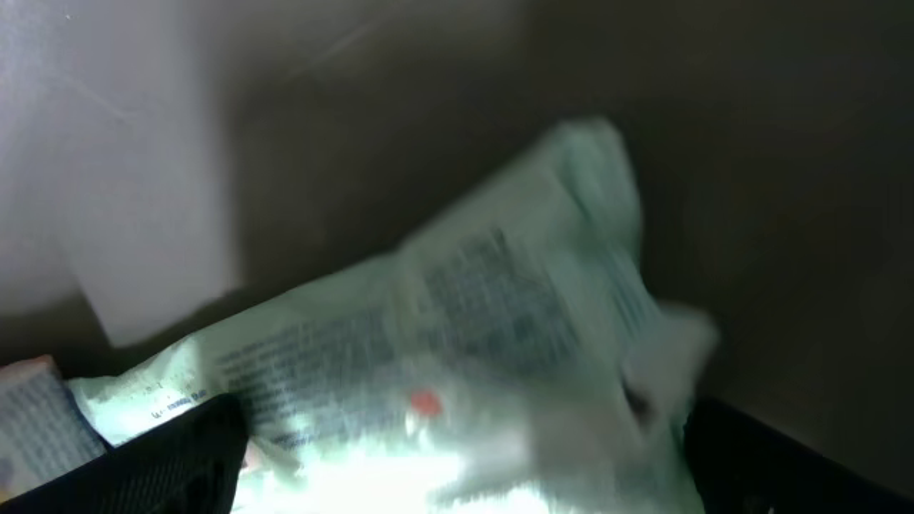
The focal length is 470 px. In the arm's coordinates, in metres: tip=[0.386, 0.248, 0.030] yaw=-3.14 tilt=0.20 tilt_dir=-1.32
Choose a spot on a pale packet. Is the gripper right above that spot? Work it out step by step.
Pale packet: pixel (471, 320)
Going straight down, the gripper lands at: (456, 421)
Error right in the picture ≈ 0.002 m
Error up in the picture ≈ 0.022 m
Picture right, in the arm's axes = (cos(yaw), sin(yaw)) = (cos(-3.14), sin(-3.14)) = (-1.000, -0.002)
Picture up, in the arm's axes = (-sin(yaw), cos(yaw)) = (0.002, -1.000)
Move = error right · picture right + error up · picture up = 0.002 · (-1.000, -0.002) + 0.022 · (0.002, -1.000) = (-0.002, -0.022) m
Goal = tip + move = (0.386, 0.248) + (-0.002, -0.022) = (0.384, 0.226) m
Length of the move = √((-0.002)² + (-0.022)²) = 0.022 m
Lined up (within 0.02 m)? 0.022 ≥ 0.02, so no
